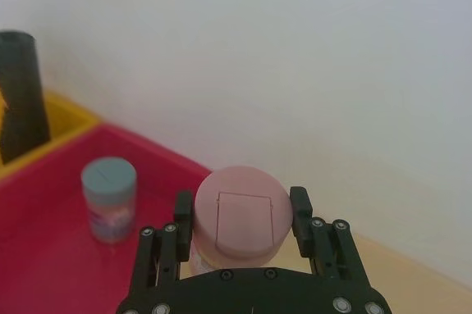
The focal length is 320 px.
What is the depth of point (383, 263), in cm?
29.4
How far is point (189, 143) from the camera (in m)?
0.36
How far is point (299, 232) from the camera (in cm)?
15.1
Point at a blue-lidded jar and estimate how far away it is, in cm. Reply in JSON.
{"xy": [107, 177], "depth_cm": 30.1}
